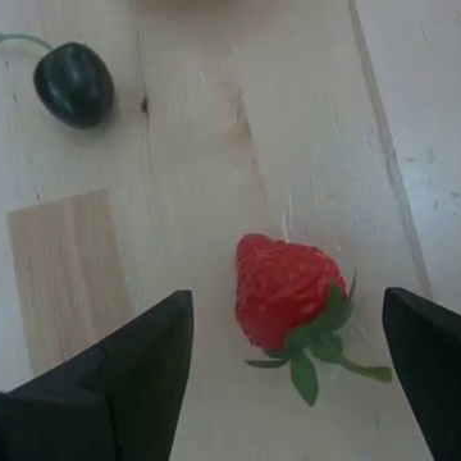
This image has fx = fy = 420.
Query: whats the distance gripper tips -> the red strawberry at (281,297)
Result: 0.3 inches
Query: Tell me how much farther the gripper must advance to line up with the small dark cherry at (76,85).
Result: 1.5 inches
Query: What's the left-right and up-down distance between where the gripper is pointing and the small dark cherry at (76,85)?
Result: 2.5 inches left and 2.1 inches up
